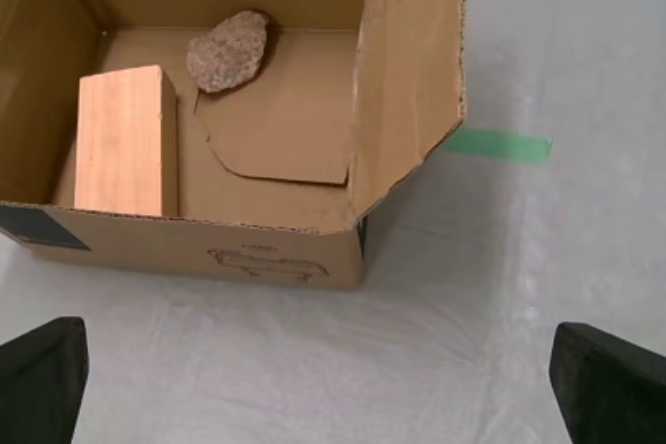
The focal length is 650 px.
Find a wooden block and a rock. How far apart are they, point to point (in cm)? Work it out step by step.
Wooden block: at (126, 110), depth ≈ 42.2 cm
Rock: at (226, 57), depth ≈ 44.7 cm
Offset in the image plane ≈ 7.6 cm
Depth offset = 44.7 - 42.2 = 2.5 cm
Straight-line distance = √(offset in the image plane² + depth offset²) = √(7.6² + 2.5²) = 8.0 cm
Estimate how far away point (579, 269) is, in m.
0.37
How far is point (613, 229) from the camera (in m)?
0.38
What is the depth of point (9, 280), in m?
0.44
